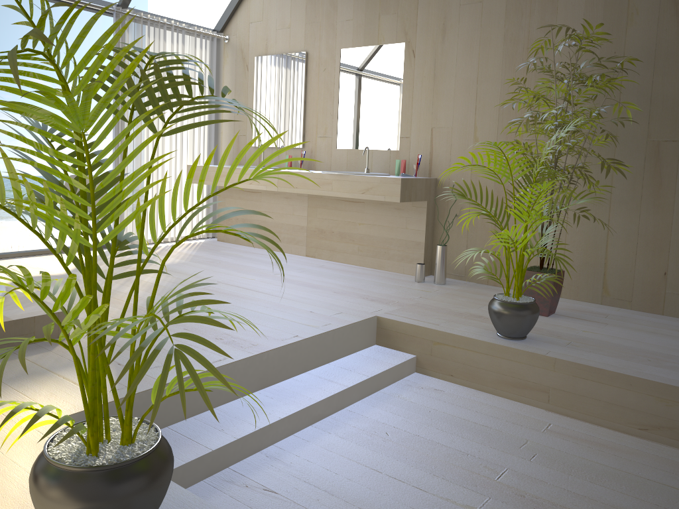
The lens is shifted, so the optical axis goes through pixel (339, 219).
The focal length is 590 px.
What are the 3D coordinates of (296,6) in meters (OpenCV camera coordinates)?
(-0.40, -1.96, 5.40)

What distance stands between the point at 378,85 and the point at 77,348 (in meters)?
3.22

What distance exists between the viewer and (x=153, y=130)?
1.31 meters

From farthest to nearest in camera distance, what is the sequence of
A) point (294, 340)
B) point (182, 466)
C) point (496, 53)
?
1. point (496, 53)
2. point (294, 340)
3. point (182, 466)

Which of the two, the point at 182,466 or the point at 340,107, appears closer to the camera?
the point at 182,466

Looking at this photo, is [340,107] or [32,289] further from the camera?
[340,107]

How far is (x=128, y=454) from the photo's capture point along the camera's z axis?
126 centimetres

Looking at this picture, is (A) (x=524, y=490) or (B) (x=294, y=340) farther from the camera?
(B) (x=294, y=340)

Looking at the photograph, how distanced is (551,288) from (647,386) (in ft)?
3.26

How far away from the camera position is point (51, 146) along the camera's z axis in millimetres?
1367

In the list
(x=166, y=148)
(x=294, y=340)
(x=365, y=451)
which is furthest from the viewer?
(x=166, y=148)

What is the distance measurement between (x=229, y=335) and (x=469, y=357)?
1230 mm

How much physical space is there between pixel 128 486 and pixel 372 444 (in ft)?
4.46

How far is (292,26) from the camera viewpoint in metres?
5.44

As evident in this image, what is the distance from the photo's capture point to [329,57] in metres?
5.19

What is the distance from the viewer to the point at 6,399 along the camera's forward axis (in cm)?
204

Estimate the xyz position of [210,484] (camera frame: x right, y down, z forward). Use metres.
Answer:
(-0.45, 0.92, 2.04)

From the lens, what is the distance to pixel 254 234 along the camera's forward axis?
4.13 feet

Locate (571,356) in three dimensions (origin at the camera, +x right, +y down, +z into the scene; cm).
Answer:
(111, 65, 279)

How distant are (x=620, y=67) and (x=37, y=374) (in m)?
3.68

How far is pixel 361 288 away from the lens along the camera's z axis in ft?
13.4

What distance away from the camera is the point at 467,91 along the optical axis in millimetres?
4412

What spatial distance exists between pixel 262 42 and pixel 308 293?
2.90 m
